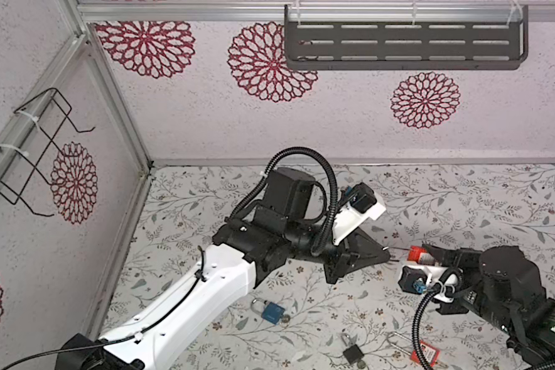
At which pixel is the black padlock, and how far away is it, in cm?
(353, 352), 90.7 cm
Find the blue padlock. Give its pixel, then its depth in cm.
(273, 313), 95.7 cm
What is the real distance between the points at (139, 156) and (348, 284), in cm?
66.0
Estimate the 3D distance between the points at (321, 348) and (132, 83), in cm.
74.0
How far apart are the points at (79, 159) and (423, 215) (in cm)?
77.4
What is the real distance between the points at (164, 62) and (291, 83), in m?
0.28
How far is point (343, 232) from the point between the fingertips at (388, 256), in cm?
10.6
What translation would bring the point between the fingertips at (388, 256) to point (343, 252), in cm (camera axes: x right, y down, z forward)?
-7.0, -1.4, -8.2
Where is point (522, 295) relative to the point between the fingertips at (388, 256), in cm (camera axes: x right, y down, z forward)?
14.6, 2.8, -17.7
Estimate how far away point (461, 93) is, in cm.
113.6
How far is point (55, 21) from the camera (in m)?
0.91
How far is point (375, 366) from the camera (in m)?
0.90
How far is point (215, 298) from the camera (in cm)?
52.4
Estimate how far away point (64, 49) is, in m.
0.92
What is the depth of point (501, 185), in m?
1.20
